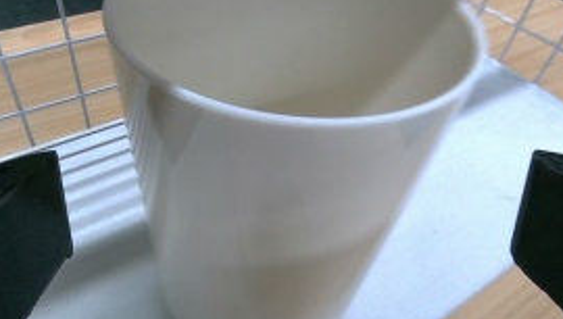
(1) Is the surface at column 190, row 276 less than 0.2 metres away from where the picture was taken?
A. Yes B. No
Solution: A
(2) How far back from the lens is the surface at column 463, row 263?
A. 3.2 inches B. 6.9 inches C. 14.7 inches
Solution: B
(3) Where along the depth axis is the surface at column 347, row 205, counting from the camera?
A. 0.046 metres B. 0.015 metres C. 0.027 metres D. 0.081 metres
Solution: D
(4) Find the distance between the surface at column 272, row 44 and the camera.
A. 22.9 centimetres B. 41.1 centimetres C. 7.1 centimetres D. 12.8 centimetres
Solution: D
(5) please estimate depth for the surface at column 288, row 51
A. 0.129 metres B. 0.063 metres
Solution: A
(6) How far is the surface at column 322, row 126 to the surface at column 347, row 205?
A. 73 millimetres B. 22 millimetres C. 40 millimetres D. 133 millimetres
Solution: B
